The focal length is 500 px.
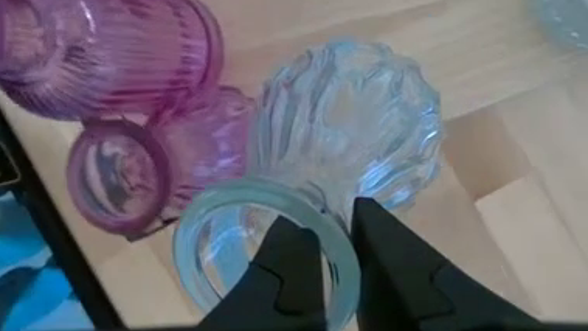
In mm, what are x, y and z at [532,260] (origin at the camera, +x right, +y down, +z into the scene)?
(175, 69, 379)

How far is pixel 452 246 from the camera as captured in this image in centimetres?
39.1

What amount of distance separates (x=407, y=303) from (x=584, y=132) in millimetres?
350

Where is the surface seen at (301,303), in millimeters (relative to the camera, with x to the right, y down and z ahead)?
(1, 18, 66)

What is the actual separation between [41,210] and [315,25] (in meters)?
0.359

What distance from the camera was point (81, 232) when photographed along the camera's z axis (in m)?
0.475

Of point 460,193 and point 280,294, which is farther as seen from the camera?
point 460,193

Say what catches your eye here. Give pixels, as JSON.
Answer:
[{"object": "clear vase", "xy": [345, 120]}]

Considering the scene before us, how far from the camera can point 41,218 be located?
478 millimetres

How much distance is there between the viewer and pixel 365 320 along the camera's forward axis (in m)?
0.072

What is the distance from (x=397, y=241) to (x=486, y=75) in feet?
0.570

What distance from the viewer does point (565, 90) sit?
1.169 ft

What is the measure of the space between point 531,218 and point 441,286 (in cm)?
34.1

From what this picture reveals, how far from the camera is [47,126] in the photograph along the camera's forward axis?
46.8 cm

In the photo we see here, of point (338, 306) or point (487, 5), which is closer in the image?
point (338, 306)

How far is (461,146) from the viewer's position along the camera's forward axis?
1.244 feet

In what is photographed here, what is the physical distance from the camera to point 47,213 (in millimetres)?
478

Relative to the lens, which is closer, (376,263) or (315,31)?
(376,263)
